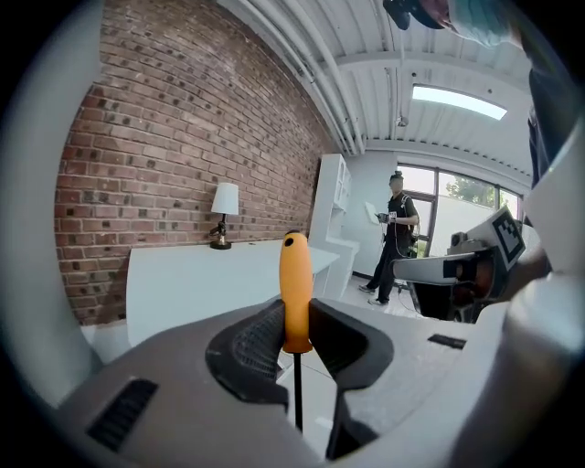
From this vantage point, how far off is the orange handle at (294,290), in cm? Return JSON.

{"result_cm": 9.9}

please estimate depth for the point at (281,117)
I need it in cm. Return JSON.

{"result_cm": 107.8}

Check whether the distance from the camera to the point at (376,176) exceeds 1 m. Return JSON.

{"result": true}

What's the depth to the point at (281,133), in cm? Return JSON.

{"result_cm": 114.1}

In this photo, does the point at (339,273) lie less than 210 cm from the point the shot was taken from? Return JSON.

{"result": true}

